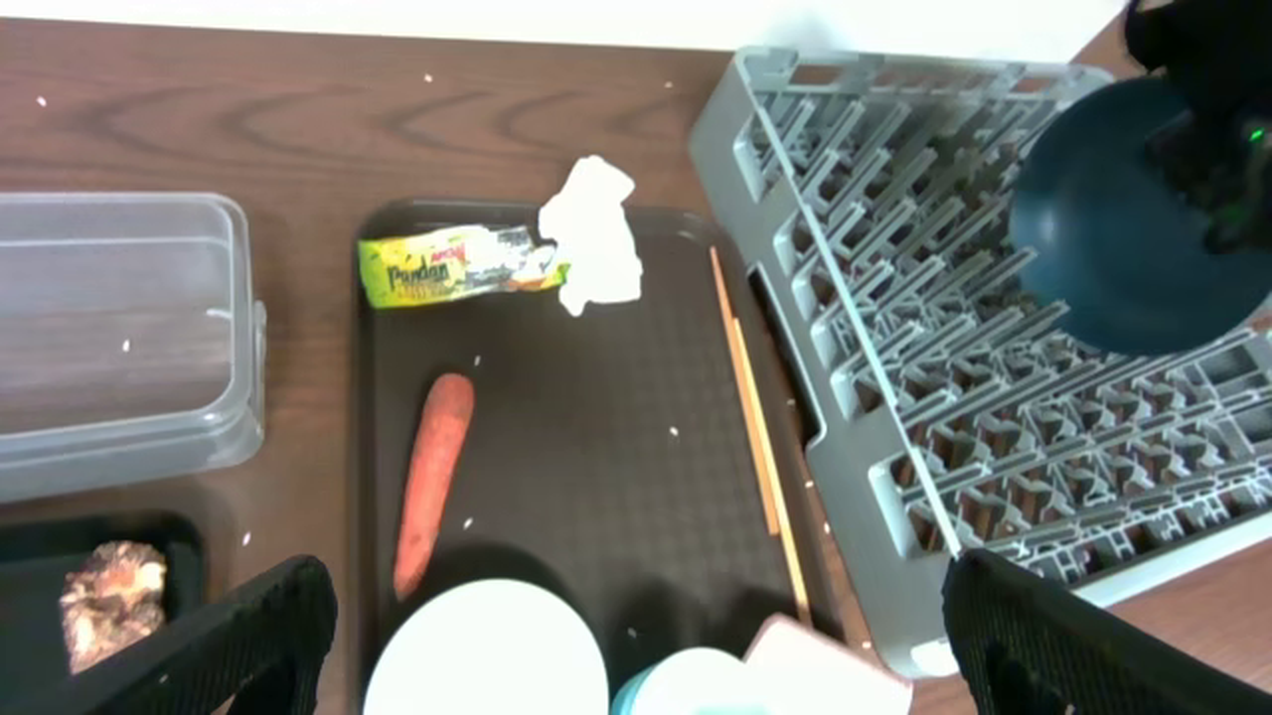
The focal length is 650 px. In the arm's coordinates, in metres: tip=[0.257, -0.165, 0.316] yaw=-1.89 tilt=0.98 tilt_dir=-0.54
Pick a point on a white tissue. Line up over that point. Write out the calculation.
White tissue: pixel (581, 215)
Going straight down, the gripper lands at: (466, 665)
Gap right in the picture: about 0.047 m
Gap up in the picture: about 0.317 m
Picture right, in the arm's axes = (cos(yaw), sin(yaw)) = (cos(-1.89), sin(-1.89)) = (-0.314, -0.949)
Picture up, in the arm's axes = (-sin(yaw), cos(yaw)) = (0.949, -0.314)
Move = gap right * picture right + gap up * picture up = 0.047 * (-0.314, -0.949) + 0.317 * (0.949, -0.314) = (0.286, -0.144) m
Target = tip + move = (0.257, -0.165) + (0.286, -0.144) = (0.543, -0.309) m
Length of the move = sqrt(0.286^2 + (-0.144)^2) = 0.320 m
Lined up to begin with (within 0.02 m)? 0.320 >= 0.02, so no
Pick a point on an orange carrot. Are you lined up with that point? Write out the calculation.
Orange carrot: pixel (448, 406)
Going straight down, the gripper lands at: (466, 665)
Gap right in the picture: about -0.029 m
Gap up in the picture: about 0.145 m
Picture right, in the arm's axes = (cos(yaw), sin(yaw)) = (cos(-1.89), sin(-1.89)) = (-0.314, -0.949)
Picture up, in the arm's axes = (-sin(yaw), cos(yaw)) = (0.949, -0.314)
Move = gap right * picture right + gap up * picture up = -0.029 * (-0.314, -0.949) + 0.145 * (0.949, -0.314) = (0.147, -0.018) m
Target = tip + move = (0.257, -0.165) + (0.147, -0.018) = (0.404, -0.183) m
Length of the move = sqrt(0.147^2 + (-0.018)^2) = 0.148 m
Lined up (within 0.02 m)? 0.148 >= 0.02, so no
